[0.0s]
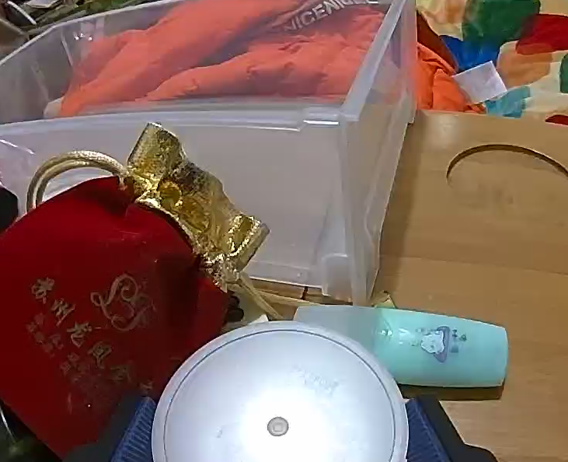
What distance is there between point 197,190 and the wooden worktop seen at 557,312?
Roughly 134 millimeters.
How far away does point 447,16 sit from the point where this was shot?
Roughly 859 millimeters.
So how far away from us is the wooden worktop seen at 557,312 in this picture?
Maybe 155 millimeters.
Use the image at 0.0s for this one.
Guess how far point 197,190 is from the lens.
Around 135 millimeters.
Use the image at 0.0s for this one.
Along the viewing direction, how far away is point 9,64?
Around 269 millimeters.
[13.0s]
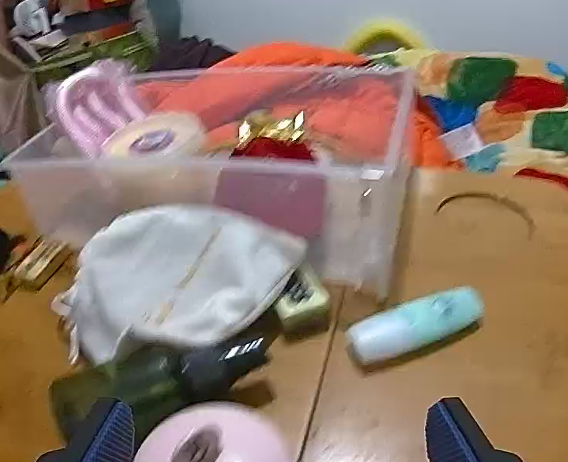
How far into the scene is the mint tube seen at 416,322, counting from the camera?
Somewhere near 223 millimeters.
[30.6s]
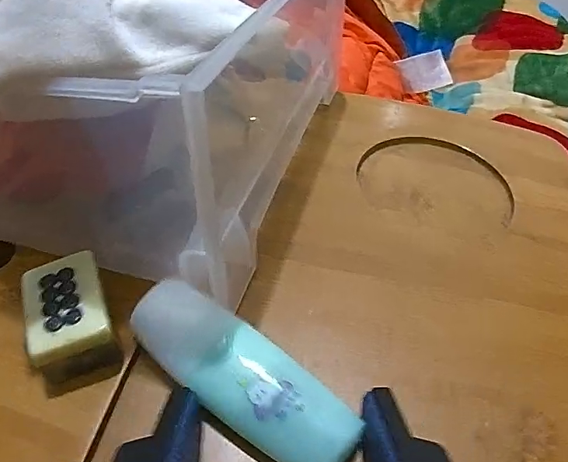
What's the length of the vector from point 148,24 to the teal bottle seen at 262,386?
Estimated: 105 millimeters.
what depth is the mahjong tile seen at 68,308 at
I'd estimate 125 millimeters.
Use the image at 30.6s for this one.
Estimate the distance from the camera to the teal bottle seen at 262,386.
115 millimeters or so.
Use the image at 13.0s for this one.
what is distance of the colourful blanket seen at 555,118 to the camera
Approximately 699 millimeters.
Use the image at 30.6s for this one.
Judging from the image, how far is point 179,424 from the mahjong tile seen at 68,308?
50 millimeters or so.
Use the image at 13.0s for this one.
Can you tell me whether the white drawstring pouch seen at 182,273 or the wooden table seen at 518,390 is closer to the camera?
The wooden table is nearer.
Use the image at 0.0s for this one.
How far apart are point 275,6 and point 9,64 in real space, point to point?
Straight line: 177 millimeters.
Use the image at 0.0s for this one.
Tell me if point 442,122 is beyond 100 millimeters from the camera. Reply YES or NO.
YES
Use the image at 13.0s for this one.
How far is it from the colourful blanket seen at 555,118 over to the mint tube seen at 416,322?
About 661 millimeters, straight-line.
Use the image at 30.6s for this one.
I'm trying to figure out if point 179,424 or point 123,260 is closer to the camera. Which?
Point 179,424, by the look of it.
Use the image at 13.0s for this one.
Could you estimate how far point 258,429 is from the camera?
It's 154 millimeters away.
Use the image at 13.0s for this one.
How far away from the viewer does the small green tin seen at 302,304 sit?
It's 232 millimeters away.
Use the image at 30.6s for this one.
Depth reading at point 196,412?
114 millimeters.
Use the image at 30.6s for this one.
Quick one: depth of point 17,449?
Point 17,449 sits about 109 millimeters away.
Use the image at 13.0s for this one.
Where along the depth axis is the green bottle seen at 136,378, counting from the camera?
Approximately 178 millimeters.
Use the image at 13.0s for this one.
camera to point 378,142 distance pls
Close to 367 millimeters.
